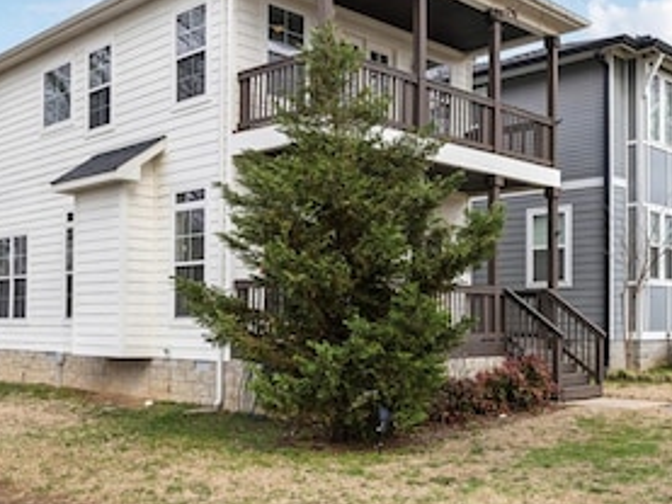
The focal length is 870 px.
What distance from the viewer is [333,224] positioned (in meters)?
9.16

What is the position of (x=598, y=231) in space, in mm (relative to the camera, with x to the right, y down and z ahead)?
(5234, -386, 17897)

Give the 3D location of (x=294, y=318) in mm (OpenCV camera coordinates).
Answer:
(-449, 720, 9305)

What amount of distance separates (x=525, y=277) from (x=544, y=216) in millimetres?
1349

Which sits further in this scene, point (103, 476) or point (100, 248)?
point (100, 248)

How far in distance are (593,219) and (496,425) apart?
26.9 ft

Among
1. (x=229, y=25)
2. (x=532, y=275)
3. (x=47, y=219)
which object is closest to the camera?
(x=229, y=25)

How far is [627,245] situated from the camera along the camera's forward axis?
18001mm

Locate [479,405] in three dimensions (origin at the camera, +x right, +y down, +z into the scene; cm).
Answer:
(192, 209, 1179)

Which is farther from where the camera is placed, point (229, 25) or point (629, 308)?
point (629, 308)

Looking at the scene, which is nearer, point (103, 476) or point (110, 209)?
point (103, 476)

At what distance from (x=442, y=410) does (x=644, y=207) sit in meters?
8.94

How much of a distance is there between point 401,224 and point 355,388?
177 cm

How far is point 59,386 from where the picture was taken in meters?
15.4

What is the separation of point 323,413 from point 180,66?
6.57 metres

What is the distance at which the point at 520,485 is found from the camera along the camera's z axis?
748cm

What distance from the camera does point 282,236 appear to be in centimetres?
904

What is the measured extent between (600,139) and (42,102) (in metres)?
10.9

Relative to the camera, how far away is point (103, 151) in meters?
14.8

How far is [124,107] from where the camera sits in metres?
14.4

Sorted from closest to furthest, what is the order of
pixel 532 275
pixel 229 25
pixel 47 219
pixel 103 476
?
pixel 103 476, pixel 229 25, pixel 47 219, pixel 532 275

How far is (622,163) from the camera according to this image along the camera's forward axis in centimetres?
1809

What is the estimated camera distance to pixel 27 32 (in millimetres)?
16461
